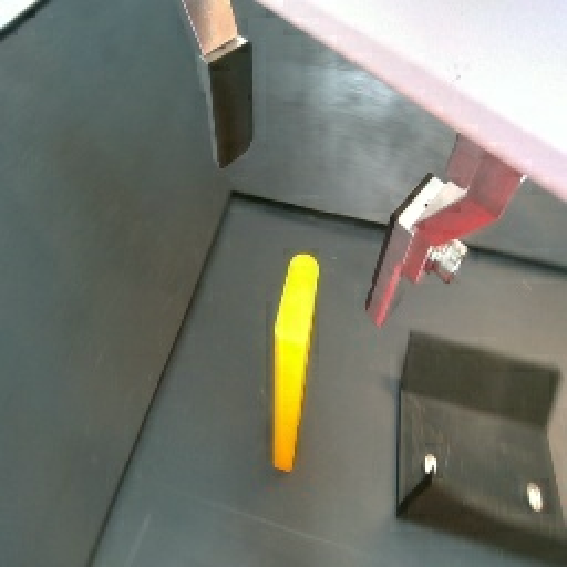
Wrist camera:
farther from camera: pixel x=207, y=413 than pixel x=326, y=109? -> No.
What's the camera's distance to pixel x=213, y=227? Answer in a sentence. -> Along the camera's viewing axis, pixel x=213, y=227 is 38.2 centimetres out.
what is distance of pixel x=386, y=368 to the camera
Answer in a sentence. -> Relative to the camera, pixel x=386, y=368 sits at a depth of 31.5 centimetres.
I need the actual distance from pixel x=386, y=368 to pixel x=202, y=308, not the on-screen one. Answer in a sentence. -> A straight line from pixel x=386, y=368 to pixel x=202, y=308 would be 18.0 centimetres long.
